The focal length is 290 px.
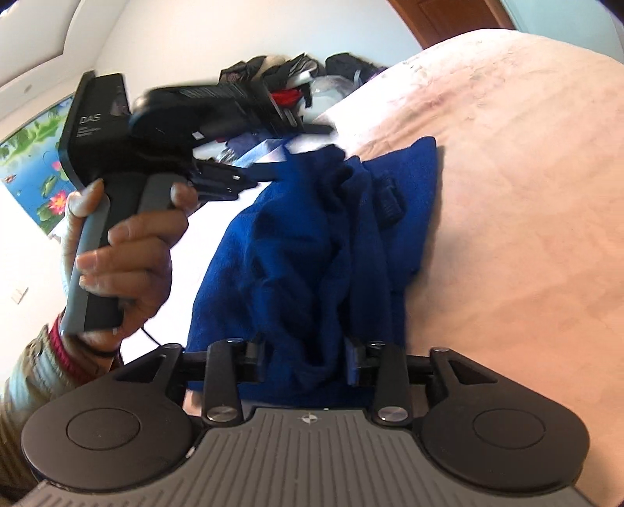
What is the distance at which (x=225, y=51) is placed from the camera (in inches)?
80.04

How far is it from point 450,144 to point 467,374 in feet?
0.776

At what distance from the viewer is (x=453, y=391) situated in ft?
0.201

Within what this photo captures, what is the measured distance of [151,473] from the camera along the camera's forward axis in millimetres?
35

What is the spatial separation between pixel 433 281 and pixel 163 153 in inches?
7.71

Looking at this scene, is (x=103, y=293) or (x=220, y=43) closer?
(x=103, y=293)

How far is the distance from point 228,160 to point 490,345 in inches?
81.91

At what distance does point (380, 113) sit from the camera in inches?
17.05

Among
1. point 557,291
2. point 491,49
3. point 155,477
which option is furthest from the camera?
point 491,49

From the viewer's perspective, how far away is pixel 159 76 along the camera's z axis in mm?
2274

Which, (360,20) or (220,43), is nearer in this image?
(360,20)

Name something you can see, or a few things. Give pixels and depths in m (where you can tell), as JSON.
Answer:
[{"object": "pale pink floral sheet", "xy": [526, 203], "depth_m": 0.143}, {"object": "small soft garment", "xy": [323, 249]}]

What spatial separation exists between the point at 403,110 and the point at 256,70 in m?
1.924

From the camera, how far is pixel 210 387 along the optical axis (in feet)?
0.220

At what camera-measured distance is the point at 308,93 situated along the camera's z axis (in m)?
1.825

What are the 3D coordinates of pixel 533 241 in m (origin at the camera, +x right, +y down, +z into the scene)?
(0.125, -0.010, 0.126)

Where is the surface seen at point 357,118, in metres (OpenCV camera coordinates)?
(0.093, -0.267, 0.499)

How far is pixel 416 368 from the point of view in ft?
0.276
